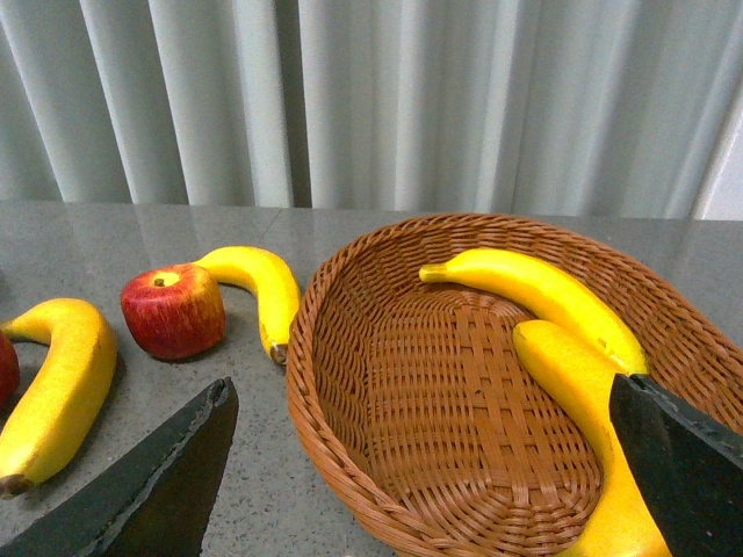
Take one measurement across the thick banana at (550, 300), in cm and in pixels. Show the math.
Physical size ≈ 15.9 cm
Opposite edges: (453, 257), (637, 339)
Apparent size = √((637 - 453)² + (339 - 257)²) = 201 px
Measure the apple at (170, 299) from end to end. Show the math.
Physical size ≈ 7.2 cm
Opposite edges: (162, 268), (186, 356)
Apparent size = √((186 - 162)² + (356 - 268)²) = 91 px
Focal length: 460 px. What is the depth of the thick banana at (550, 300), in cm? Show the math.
Depth = focal length × physical size / apparent size = 460 × 15.9 / 201 = 36.4 cm
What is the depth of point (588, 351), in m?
0.292
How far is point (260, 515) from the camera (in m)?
0.244
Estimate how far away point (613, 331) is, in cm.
30.6
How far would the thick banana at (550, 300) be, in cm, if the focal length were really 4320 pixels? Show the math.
Depth = focal length × physical size / apparent size = 4320 × 15.9 / 201 = 341.7 cm
